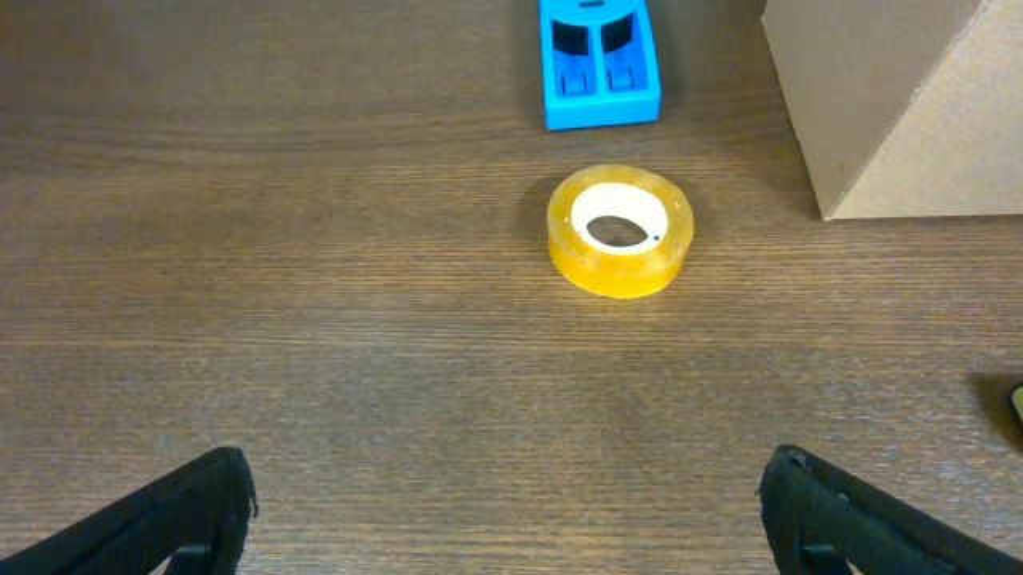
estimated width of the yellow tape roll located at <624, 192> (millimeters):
55
